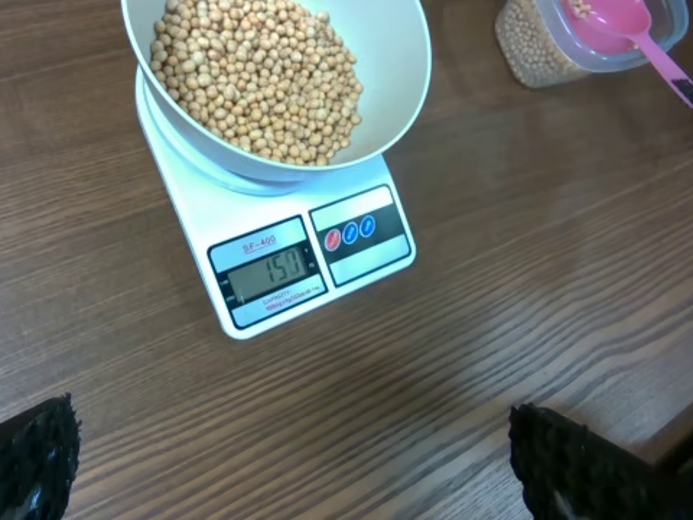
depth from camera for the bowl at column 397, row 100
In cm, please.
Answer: Close to 28.2 centimetres.
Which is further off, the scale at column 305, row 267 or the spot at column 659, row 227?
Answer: That would be the spot at column 659, row 227.
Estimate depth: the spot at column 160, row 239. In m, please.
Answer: I'd say 0.291 metres.
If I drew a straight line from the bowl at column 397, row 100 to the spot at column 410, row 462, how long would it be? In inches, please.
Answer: Roughly 9.6 inches.
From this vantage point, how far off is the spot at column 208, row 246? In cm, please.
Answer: Roughly 28.1 centimetres.
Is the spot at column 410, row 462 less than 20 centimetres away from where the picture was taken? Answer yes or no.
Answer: No.
